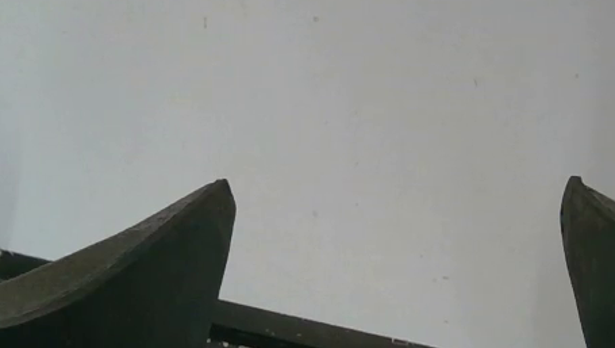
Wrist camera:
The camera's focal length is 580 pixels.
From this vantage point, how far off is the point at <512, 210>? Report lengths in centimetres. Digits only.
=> 43.0
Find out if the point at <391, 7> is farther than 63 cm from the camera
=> No
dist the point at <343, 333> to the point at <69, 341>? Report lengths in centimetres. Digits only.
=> 42.4
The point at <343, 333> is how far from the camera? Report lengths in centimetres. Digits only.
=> 48.9
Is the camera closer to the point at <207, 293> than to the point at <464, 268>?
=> Yes
